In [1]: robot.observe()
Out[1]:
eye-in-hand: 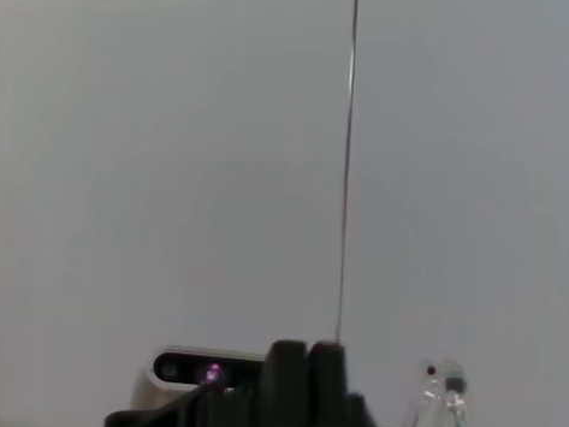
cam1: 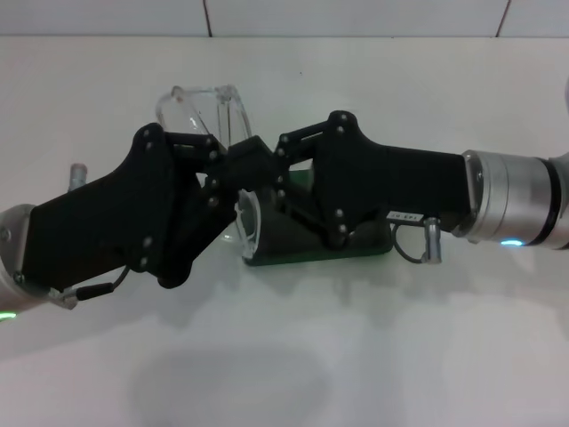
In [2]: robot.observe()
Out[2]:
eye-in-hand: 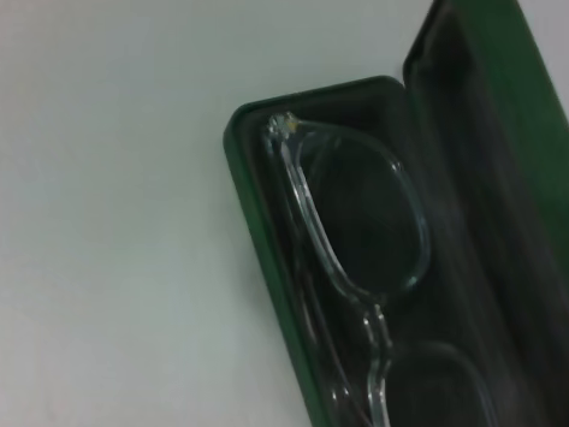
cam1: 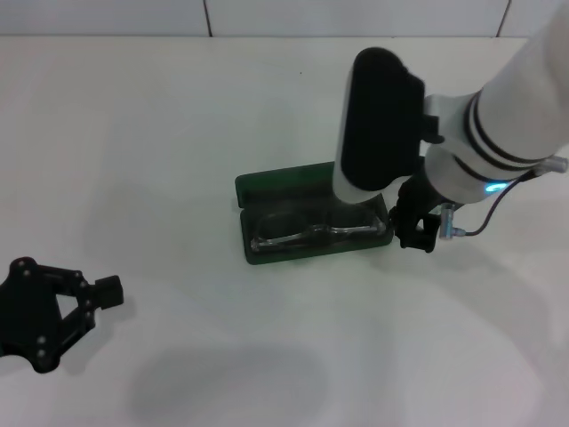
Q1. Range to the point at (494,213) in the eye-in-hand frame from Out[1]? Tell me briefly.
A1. Roughly 0.73 m from the viewpoint.

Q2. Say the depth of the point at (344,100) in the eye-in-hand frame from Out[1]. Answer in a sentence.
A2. Its depth is about 0.74 m.

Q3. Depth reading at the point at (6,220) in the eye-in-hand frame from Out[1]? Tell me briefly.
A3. About 0.71 m.

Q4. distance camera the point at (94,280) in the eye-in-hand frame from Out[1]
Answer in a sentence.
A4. It's about 0.70 m away.

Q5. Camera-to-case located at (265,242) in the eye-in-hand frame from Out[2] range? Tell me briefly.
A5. Maybe 0.23 m.

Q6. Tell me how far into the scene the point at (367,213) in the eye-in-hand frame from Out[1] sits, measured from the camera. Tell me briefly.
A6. About 0.72 m from the camera.

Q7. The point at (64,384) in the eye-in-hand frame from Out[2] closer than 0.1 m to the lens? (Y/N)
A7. N.

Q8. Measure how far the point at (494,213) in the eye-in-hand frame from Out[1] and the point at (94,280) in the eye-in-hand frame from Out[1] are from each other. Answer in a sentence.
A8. I get 0.40 m.

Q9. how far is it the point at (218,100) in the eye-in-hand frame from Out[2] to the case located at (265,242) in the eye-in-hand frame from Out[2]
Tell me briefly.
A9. approx 0.06 m

